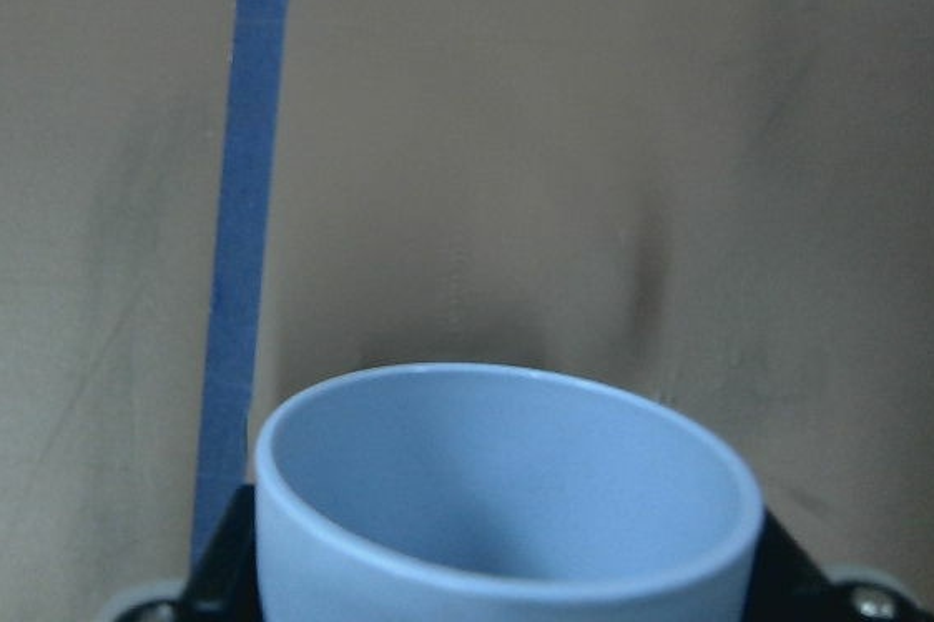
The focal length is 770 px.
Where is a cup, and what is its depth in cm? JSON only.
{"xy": [431, 493], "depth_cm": 15.0}
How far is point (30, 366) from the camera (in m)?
0.154
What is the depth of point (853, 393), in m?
0.172
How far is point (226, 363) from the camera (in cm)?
15.8
